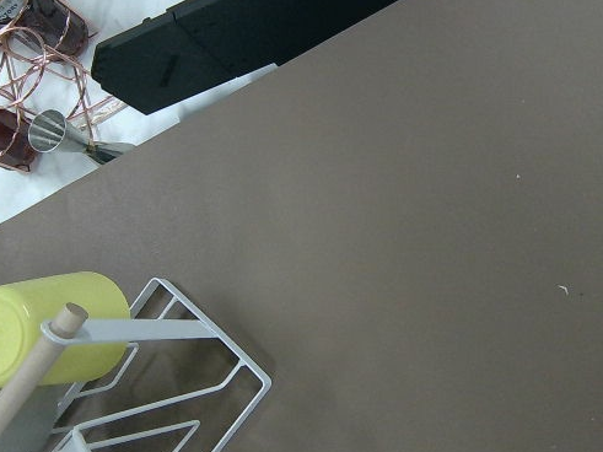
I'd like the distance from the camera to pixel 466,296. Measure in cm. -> 40.8 cm
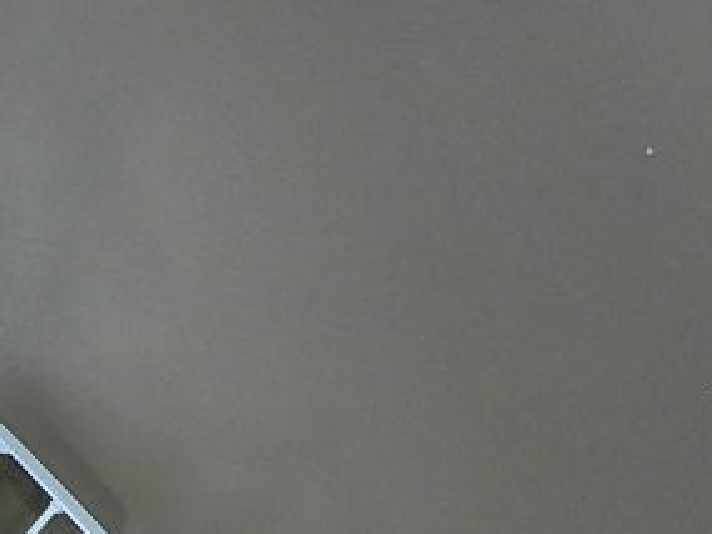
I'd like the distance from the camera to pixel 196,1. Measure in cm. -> 46.7 cm
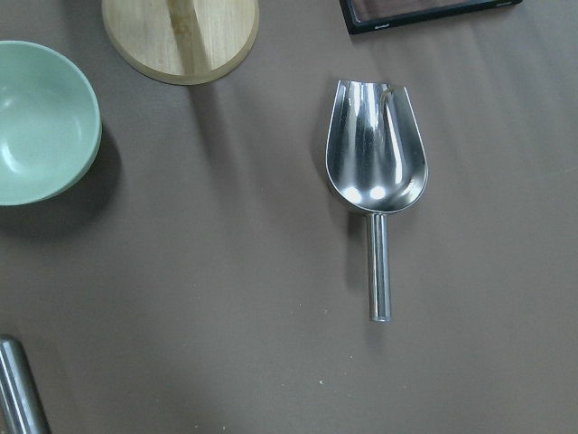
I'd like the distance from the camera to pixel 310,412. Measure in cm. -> 39.0 cm
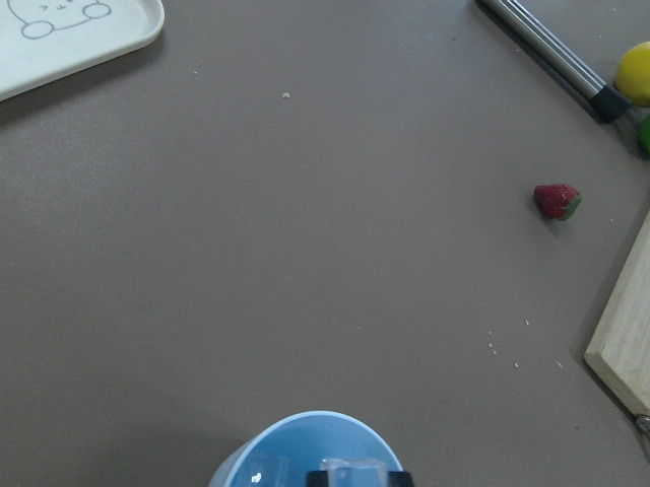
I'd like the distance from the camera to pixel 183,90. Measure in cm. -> 31.7 cm
